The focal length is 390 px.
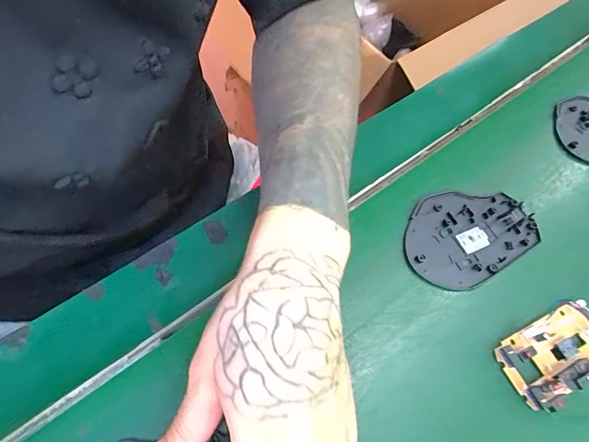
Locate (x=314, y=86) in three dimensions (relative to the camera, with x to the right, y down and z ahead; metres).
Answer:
(0.012, -0.082, 0.238)

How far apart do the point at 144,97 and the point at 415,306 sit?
225 mm

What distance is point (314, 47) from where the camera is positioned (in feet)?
0.820

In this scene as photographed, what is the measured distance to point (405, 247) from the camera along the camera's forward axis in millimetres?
288

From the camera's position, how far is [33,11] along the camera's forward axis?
0.581 feet

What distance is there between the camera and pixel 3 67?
0.183 meters

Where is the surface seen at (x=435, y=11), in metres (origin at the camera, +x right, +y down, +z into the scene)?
(0.297, -0.442, 0.822)

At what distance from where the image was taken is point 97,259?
13.22 inches

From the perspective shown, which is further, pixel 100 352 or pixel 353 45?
pixel 353 45

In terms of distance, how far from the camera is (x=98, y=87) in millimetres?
219

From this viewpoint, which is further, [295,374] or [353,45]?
[353,45]

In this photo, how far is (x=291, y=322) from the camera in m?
0.174

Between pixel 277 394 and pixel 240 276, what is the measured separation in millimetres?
54

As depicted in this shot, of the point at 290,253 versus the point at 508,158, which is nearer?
the point at 290,253

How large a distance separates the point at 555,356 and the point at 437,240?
0.107m

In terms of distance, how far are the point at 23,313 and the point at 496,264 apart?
399 millimetres

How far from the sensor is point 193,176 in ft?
1.245

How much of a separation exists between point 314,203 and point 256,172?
0.910ft

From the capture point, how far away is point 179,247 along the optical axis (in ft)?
0.849

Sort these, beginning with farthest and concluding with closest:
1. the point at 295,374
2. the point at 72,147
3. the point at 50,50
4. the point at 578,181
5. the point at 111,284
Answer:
the point at 578,181, the point at 111,284, the point at 72,147, the point at 50,50, the point at 295,374

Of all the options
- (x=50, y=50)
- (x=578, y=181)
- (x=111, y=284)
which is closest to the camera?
(x=50, y=50)

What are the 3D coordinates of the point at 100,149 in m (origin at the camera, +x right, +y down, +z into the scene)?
(-0.119, -0.044, 0.234)

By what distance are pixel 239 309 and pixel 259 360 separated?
24mm
